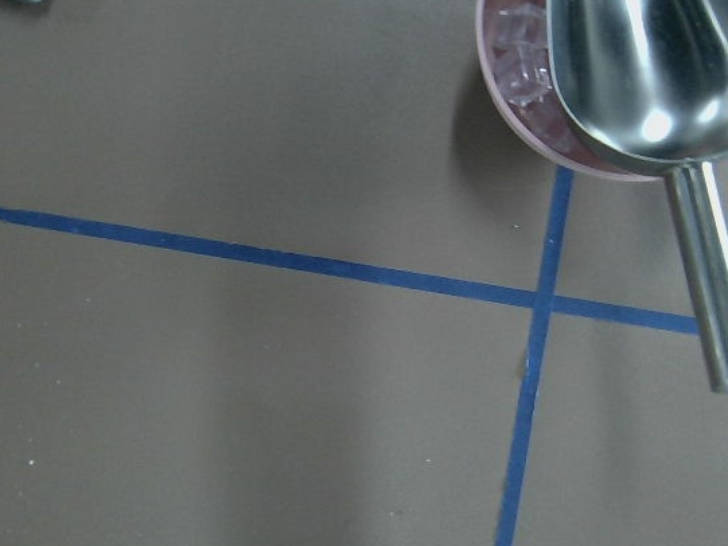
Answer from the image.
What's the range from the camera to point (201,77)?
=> 37.3 cm.
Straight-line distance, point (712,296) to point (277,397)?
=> 23.4 cm.
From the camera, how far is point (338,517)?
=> 37.2 cm.
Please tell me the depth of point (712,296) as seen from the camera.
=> 25.5 cm.
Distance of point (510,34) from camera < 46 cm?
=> Yes.
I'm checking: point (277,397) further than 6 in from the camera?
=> Yes.
